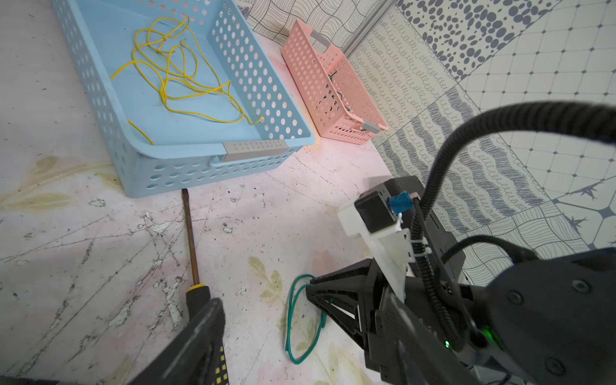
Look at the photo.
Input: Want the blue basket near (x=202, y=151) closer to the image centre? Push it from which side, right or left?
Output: Left
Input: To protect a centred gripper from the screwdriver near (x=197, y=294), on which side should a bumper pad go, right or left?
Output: Left
